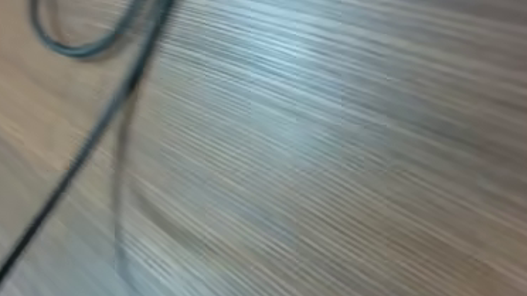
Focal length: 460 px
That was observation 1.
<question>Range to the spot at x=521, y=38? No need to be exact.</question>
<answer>15 centimetres</answer>
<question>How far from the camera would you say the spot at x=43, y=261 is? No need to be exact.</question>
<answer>28 centimetres</answer>
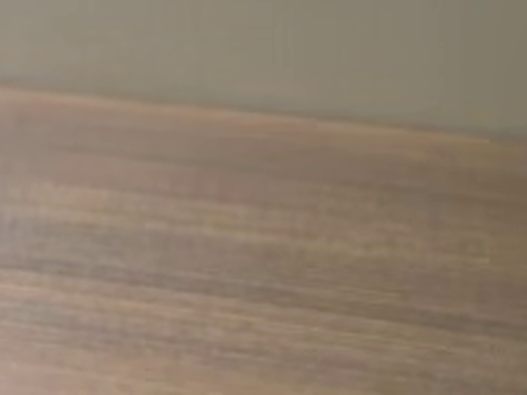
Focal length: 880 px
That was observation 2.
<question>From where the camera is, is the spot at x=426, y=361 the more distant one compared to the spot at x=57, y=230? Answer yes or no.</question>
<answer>No</answer>
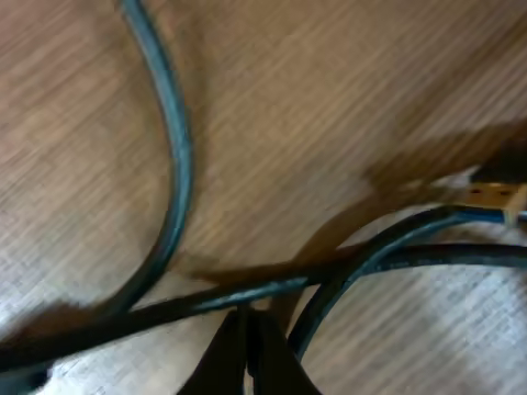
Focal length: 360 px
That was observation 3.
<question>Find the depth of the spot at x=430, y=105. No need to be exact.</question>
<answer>10 centimetres</answer>
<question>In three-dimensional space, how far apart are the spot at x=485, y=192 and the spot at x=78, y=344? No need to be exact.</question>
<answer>11 centimetres</answer>
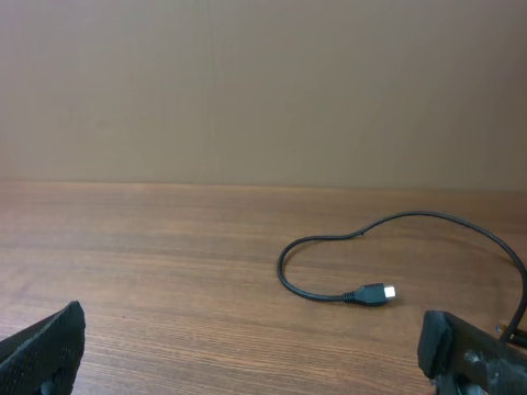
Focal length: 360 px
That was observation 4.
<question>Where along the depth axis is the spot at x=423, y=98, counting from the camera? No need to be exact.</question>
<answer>54 centimetres</answer>
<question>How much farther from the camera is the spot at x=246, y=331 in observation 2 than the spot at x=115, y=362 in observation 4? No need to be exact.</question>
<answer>11 centimetres</answer>
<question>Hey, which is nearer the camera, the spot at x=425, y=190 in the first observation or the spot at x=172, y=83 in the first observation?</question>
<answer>The spot at x=425, y=190 in the first observation</answer>
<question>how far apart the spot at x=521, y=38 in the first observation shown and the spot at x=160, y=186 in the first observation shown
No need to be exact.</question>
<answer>16 centimetres</answer>
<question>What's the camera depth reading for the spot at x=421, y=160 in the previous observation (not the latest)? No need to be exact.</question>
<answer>10 centimetres</answer>
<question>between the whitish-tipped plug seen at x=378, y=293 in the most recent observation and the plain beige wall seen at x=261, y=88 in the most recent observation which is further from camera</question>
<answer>The plain beige wall</answer>
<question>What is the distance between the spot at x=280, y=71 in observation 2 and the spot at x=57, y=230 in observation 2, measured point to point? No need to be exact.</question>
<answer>21 centimetres</answer>
